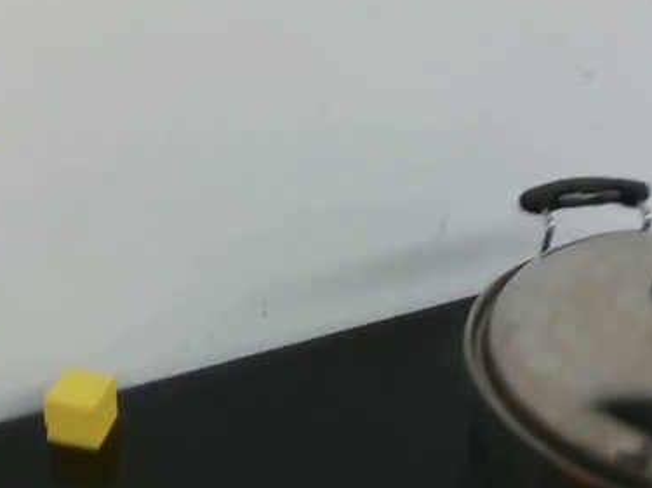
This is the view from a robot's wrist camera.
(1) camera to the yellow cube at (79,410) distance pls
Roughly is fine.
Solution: 65 centimetres
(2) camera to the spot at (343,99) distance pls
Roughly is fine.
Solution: 70 centimetres
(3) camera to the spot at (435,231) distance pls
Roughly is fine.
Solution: 79 centimetres
